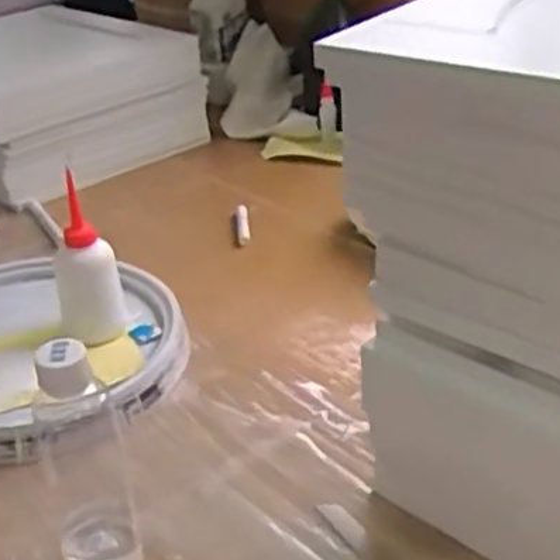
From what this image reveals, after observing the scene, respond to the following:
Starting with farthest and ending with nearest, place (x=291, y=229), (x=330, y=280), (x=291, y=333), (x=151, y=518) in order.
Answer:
(x=291, y=229) > (x=330, y=280) > (x=291, y=333) > (x=151, y=518)

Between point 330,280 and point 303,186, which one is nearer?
point 330,280

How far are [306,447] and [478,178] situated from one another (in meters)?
0.340

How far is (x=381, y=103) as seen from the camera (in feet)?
1.475

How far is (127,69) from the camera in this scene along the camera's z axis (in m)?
1.257

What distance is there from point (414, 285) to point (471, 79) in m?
0.156

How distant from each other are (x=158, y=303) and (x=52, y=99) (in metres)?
0.476

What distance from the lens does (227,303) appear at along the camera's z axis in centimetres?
94.8

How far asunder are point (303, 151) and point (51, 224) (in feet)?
1.248

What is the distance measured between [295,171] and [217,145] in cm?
15.1

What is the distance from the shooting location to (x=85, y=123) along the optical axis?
3.985 feet

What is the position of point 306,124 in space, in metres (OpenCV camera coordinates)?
(0.039, -0.228, 1.292)

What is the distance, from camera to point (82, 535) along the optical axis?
606mm

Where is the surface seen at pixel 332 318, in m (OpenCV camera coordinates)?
(0.052, 0.038, 0.875)

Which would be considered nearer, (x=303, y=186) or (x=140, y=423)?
(x=140, y=423)

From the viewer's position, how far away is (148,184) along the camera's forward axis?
1212 mm

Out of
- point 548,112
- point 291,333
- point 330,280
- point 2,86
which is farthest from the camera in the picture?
point 2,86

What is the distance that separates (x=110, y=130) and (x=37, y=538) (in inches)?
29.14

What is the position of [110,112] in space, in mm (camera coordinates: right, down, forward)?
(-239, -237, 1222)

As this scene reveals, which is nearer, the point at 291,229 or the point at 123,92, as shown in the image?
the point at 291,229

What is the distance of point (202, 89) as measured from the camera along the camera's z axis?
1.239 metres

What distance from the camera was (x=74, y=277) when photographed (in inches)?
31.90

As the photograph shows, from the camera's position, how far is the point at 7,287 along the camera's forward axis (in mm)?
927
